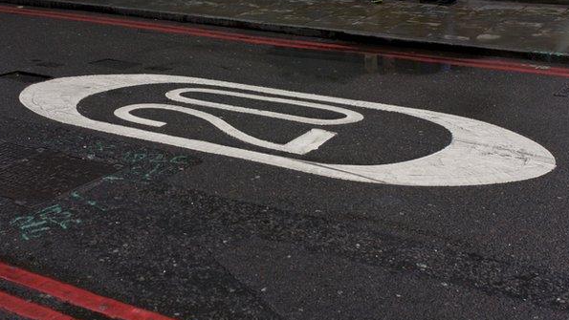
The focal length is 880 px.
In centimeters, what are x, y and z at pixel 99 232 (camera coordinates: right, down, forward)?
(-100, 40, 478)

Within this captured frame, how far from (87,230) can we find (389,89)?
160 inches

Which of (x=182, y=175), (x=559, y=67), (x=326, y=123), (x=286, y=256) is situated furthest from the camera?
(x=559, y=67)

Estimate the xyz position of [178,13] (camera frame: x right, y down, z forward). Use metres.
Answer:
(-1.44, -1.98, 11.88)

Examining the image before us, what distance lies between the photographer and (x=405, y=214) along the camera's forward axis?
511cm

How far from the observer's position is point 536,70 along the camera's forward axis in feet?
30.1

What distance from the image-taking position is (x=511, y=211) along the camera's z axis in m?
5.20

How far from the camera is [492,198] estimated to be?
539 cm

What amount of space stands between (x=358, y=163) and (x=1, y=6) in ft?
28.8

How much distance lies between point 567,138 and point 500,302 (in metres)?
2.87

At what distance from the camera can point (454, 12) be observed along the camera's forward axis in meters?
11.9

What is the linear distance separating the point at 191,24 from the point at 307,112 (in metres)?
4.92

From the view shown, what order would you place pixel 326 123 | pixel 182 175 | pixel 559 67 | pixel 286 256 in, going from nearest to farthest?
pixel 286 256, pixel 182 175, pixel 326 123, pixel 559 67

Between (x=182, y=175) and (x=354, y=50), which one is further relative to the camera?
(x=354, y=50)

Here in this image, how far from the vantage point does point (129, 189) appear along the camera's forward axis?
538cm

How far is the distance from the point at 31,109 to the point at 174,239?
2.91m

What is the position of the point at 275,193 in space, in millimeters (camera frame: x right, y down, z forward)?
(-53, 202, 5362)

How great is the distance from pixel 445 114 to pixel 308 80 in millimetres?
1648

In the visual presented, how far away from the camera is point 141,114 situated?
274 inches

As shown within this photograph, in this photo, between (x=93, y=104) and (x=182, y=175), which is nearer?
(x=182, y=175)

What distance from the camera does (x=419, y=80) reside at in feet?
28.0

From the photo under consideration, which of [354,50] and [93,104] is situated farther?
[354,50]

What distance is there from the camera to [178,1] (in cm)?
1286
